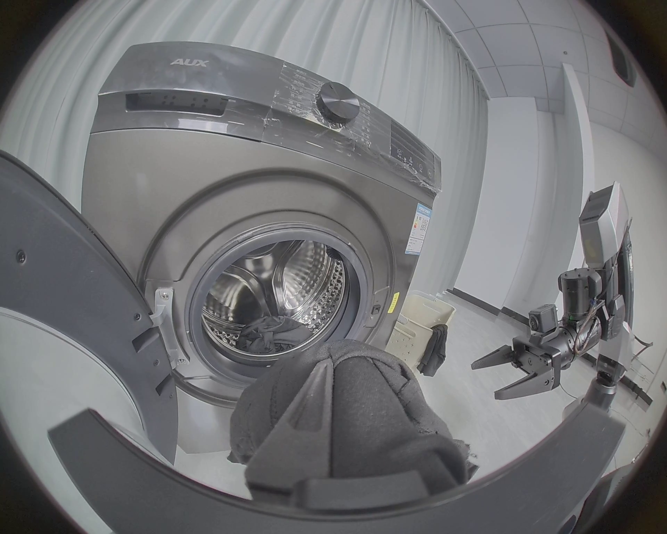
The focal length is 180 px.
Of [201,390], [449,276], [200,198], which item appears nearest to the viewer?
[200,198]

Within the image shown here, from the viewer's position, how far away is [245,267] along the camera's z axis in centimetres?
49.4

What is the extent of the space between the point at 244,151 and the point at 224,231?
0.10 metres

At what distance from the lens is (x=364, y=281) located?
339 mm

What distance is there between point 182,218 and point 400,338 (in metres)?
0.73

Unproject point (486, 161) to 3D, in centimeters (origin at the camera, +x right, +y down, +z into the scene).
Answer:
(196.3, -134.9, 166.1)

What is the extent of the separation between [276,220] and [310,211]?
50 mm

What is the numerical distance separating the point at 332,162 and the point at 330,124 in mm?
49

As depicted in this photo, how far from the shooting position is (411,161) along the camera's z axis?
0.28m

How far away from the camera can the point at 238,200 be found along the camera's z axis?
0.19 m

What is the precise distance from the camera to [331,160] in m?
0.22

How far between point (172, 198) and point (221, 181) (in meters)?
0.06

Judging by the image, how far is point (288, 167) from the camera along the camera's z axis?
7.74 inches

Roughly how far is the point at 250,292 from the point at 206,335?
0.932 feet

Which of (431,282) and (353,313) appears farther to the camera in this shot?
(431,282)

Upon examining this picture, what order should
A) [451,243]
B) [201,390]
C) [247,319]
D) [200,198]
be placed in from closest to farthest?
[200,198] < [201,390] < [247,319] < [451,243]

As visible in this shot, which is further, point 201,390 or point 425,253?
point 425,253

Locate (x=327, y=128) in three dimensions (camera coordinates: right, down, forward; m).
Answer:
(-0.007, -0.173, 0.192)

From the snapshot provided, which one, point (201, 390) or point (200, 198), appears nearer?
point (200, 198)

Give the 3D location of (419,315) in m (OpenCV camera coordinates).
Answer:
(0.488, 0.277, 0.943)

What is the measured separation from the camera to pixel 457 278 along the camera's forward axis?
6.977ft

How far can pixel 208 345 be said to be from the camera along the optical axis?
242 millimetres

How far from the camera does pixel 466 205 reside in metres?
1.65
